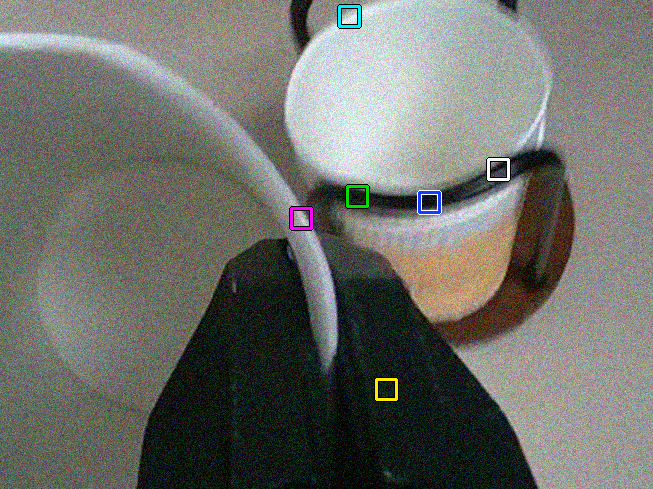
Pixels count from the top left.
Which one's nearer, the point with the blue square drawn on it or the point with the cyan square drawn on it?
The point with the blue square drawn on it.
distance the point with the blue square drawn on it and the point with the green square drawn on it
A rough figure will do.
Roughly 0.02m.
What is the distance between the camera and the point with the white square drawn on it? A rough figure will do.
Roughly 0.21m.
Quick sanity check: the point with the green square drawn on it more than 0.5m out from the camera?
Nope.
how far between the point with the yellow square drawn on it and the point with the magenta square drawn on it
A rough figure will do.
Roughly 0.02m.
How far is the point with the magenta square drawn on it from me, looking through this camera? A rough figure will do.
Roughly 0.07m.
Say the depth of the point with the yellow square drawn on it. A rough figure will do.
Roughly 0.07m.
